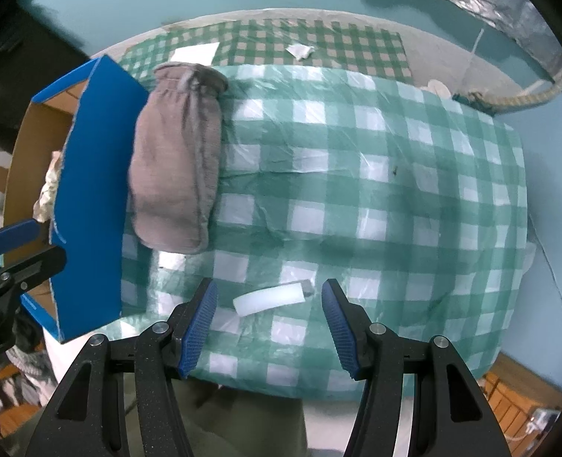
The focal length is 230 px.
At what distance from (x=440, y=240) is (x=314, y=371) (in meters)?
0.202

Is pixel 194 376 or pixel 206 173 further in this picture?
pixel 194 376

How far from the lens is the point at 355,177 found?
0.222 m

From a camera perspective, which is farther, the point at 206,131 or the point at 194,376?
the point at 194,376

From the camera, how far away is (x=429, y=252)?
213 millimetres

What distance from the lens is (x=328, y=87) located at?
0.738 feet

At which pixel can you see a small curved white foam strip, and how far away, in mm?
(268, 302), 212 mm

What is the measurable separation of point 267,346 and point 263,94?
281 millimetres

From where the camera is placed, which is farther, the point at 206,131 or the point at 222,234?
the point at 222,234

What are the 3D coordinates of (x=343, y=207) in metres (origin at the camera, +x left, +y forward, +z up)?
(-0.062, 0.222, 0.021)

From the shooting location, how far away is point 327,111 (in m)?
0.225

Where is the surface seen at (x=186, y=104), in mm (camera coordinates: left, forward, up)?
(91, 186, 122)

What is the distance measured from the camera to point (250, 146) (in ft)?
0.754

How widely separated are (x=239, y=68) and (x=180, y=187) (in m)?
0.169

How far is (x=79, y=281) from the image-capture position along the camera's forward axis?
0.163 metres

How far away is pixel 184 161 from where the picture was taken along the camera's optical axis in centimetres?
20.1

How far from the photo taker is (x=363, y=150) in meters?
0.222

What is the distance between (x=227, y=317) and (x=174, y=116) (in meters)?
0.214
